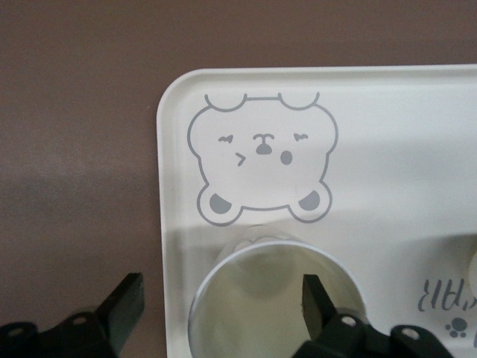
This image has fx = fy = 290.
Input: Based on this wrist cam shot, is the tray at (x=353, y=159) left of where the TCP is now? Yes or no?
Output: no
Input: Distance and direction, both horizontal and vertical, from the gripper's aim to the white IKEA cup at (x=246, y=315)? In inches, please. Just the number. Positive means left and down.
Output: (-0.5, +1.0)
Input: Please tell me the depth of the white IKEA cup at (x=246, y=315) as seen from the camera. In inches, please. Just the number.
Output: 7.3
